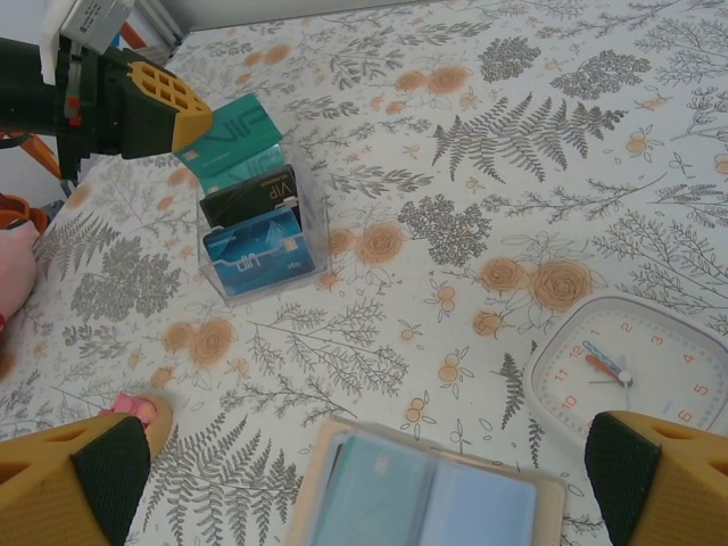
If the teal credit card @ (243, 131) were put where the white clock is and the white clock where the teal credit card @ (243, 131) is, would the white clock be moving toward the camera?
no
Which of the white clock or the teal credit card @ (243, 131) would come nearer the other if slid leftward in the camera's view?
the white clock
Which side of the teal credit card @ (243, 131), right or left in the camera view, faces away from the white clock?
left
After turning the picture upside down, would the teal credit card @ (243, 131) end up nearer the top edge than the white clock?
no
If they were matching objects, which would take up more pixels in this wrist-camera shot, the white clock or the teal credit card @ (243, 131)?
the white clock
